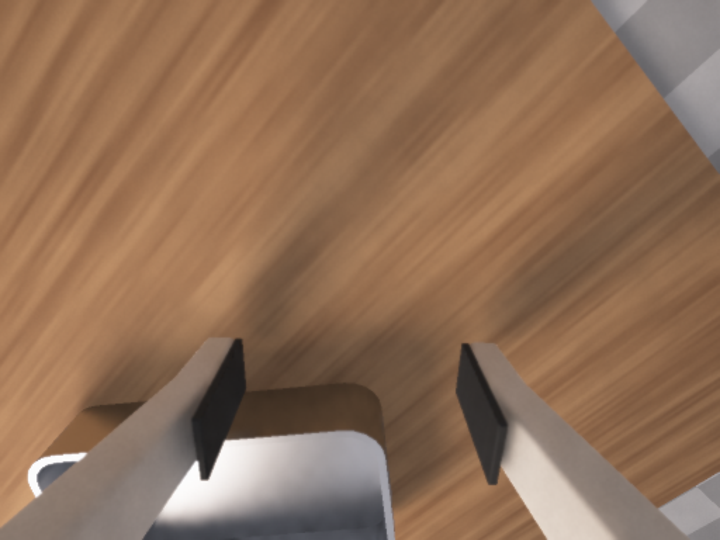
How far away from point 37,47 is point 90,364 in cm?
10.3

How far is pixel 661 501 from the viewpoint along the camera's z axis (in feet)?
0.59

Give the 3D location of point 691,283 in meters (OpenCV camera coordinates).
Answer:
(0.111, 0.004, 0.140)

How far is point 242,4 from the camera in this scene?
109 mm

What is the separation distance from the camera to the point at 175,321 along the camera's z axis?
0.477 ft

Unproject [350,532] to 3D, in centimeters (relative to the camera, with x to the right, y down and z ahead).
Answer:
(-0.4, 11.3, 18.0)

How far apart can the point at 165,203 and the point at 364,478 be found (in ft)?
0.42

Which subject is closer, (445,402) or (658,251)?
(658,251)

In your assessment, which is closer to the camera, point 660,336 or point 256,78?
point 256,78

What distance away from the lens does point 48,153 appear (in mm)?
124

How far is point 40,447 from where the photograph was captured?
0.549 feet

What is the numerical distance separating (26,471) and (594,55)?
9.99 inches

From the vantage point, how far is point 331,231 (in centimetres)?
13.3

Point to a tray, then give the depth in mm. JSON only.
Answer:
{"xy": [266, 476], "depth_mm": 169}

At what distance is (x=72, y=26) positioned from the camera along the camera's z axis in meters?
0.11

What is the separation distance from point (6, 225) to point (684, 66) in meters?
0.21

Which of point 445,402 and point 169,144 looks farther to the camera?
point 445,402

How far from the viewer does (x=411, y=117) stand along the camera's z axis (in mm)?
120
